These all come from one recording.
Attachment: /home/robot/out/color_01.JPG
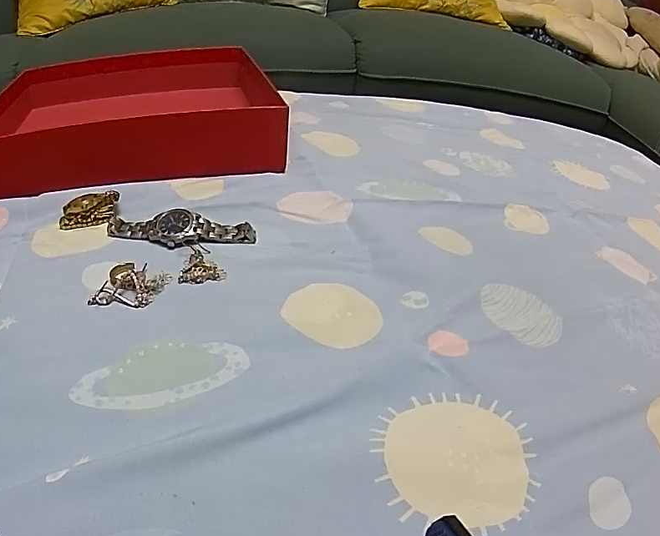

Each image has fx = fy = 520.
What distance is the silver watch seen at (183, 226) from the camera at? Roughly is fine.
279 mm
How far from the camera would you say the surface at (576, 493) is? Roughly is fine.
173 mm
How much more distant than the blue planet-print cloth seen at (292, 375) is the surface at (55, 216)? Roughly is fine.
91 mm
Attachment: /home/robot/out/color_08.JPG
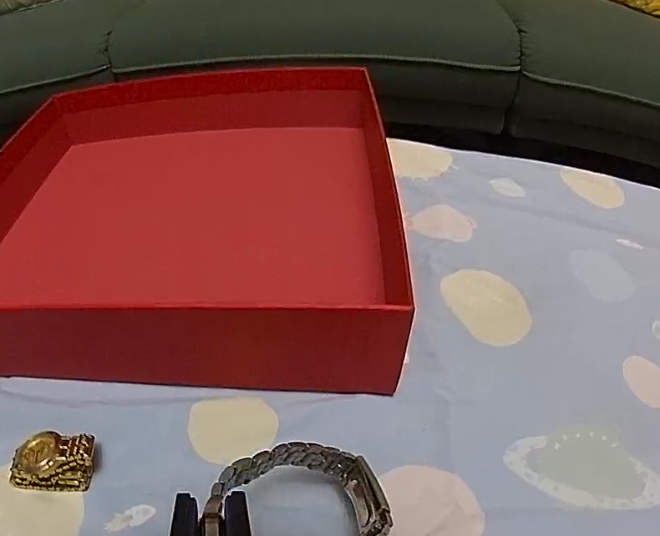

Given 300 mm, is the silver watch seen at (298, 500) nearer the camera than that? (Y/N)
Y
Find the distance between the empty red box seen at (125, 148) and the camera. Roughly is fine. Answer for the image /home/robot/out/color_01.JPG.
321 mm
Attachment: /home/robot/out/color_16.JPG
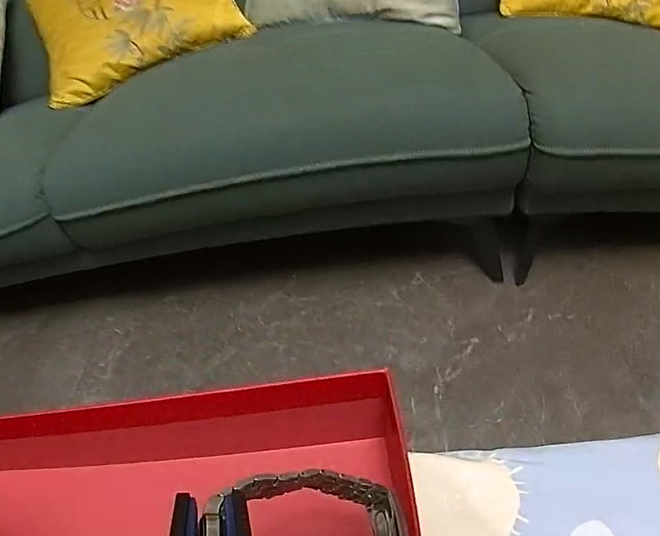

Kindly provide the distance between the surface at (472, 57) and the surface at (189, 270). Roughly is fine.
675 mm
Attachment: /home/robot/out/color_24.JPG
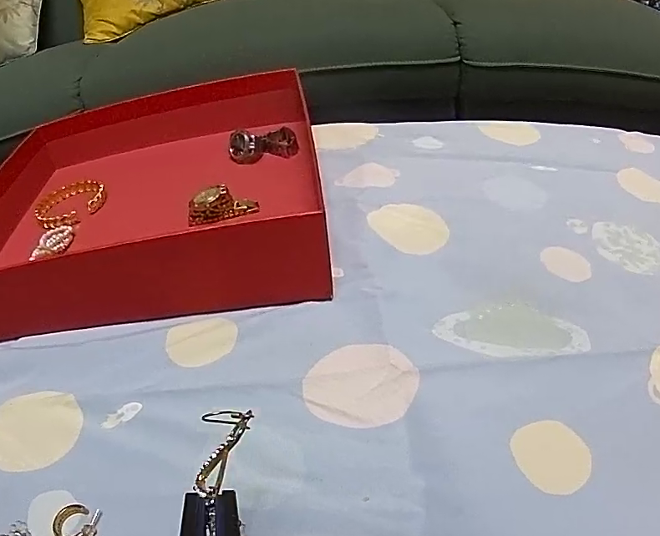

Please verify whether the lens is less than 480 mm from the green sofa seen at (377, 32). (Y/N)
N
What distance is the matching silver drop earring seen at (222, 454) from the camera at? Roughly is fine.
180 mm
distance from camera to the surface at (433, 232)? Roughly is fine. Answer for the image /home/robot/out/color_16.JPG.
1026 mm
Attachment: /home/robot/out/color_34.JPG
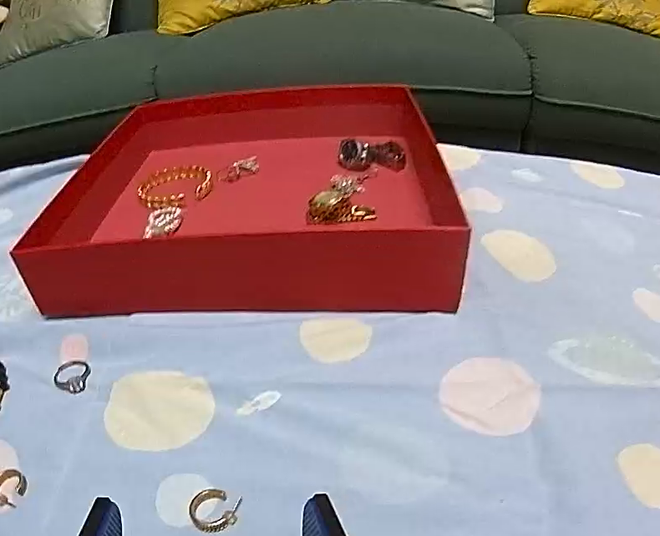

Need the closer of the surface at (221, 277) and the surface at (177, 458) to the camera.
the surface at (177, 458)
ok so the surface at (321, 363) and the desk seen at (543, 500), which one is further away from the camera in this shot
the surface at (321, 363)
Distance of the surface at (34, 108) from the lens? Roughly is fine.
942 mm
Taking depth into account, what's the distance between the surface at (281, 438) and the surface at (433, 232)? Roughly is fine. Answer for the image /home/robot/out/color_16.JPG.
842 mm
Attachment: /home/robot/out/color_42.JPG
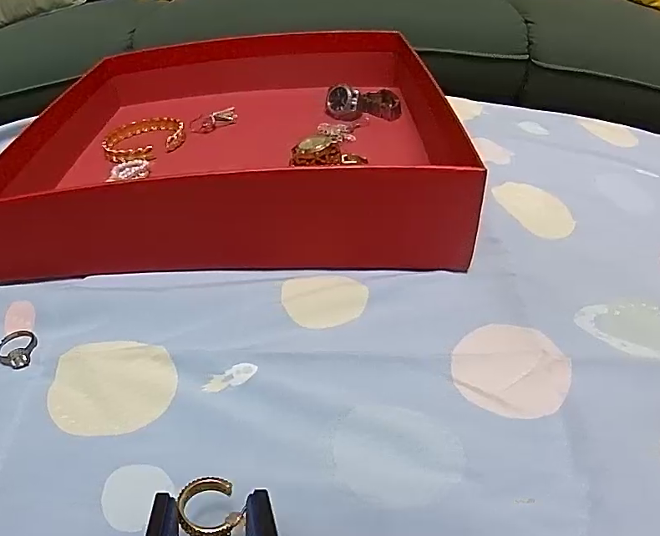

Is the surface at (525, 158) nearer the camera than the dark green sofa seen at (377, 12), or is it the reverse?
the surface at (525, 158)
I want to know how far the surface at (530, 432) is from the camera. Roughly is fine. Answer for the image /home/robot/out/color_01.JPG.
196 mm
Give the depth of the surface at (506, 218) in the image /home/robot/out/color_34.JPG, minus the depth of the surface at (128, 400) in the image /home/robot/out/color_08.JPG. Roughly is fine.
138 mm
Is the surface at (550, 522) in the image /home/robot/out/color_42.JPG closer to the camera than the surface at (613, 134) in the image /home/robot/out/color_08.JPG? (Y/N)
Y
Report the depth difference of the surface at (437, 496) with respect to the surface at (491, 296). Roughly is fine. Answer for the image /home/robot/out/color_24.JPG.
-79 mm
